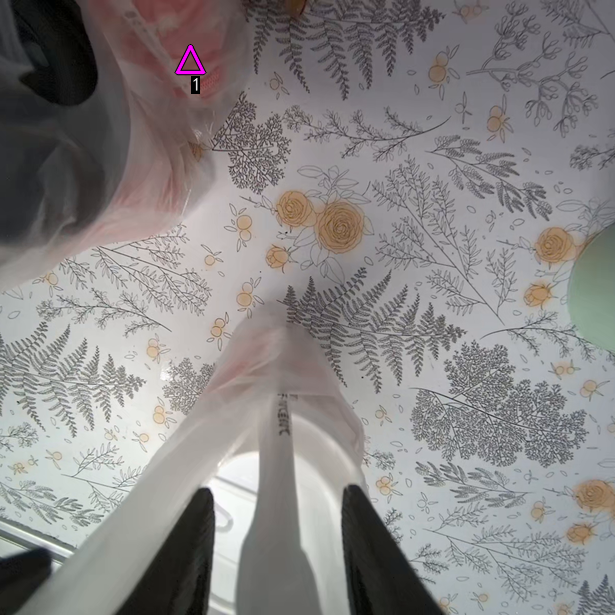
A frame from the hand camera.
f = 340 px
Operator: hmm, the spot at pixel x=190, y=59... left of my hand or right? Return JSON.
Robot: {"estimate": "left"}
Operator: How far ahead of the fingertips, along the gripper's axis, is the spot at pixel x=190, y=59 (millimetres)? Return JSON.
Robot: {"estimate_mm": 175}
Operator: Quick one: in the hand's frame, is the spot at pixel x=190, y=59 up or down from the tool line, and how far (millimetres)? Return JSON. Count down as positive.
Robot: {"down_mm": -120}
